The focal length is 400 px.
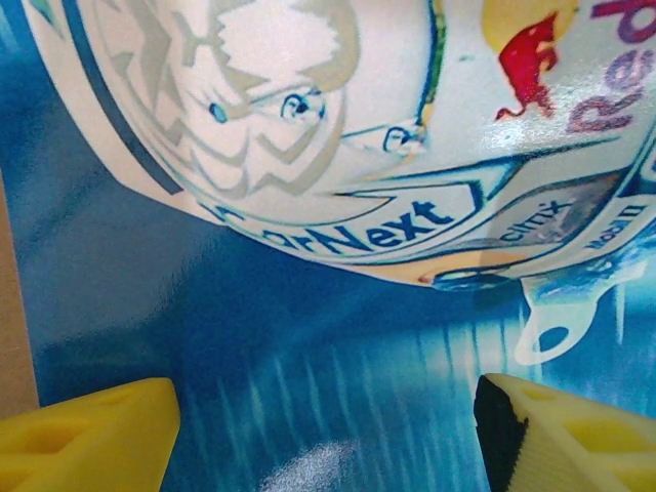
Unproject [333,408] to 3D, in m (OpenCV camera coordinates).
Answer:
(0.003, 0.042, 0.105)

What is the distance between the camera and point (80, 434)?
70 millimetres

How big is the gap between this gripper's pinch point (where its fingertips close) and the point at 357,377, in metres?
0.014

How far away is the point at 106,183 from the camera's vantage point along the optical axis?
0.288 ft

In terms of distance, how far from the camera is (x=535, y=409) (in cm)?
7.1

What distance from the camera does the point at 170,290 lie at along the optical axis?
0.308 ft

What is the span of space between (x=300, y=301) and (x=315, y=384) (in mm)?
22

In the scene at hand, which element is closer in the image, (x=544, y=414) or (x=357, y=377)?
(x=544, y=414)

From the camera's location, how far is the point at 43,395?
0.290 ft

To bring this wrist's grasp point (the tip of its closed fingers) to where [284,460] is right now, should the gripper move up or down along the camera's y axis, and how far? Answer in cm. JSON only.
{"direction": "down", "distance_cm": 2.0}

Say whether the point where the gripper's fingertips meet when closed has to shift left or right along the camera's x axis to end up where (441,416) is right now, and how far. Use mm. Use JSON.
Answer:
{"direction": "right", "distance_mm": 32}

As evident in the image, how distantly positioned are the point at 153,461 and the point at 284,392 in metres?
0.033

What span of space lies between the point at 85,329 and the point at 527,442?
0.093 meters

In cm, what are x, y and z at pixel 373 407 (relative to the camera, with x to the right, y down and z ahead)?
(1.4, 4.3, 10.7)

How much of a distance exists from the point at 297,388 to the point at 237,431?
1.8 cm

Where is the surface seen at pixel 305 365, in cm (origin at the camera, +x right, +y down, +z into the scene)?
(-0.4, 3.0, 10.2)

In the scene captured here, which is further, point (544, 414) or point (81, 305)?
point (81, 305)

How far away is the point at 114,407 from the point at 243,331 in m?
0.031

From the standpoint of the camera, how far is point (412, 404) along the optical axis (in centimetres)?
10.9

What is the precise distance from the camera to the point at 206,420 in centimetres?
9.8

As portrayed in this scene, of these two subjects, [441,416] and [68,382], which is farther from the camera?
[441,416]

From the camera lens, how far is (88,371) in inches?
3.59

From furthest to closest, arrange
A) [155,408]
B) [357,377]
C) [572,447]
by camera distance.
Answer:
[357,377]
[155,408]
[572,447]

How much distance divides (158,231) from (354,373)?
2.36 inches

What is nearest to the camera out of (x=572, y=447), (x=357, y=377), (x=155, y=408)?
(x=572, y=447)

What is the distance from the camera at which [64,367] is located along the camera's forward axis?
90 mm

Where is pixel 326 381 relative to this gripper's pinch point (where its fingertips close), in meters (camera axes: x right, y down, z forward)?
(0.000, 0.000, 0.010)
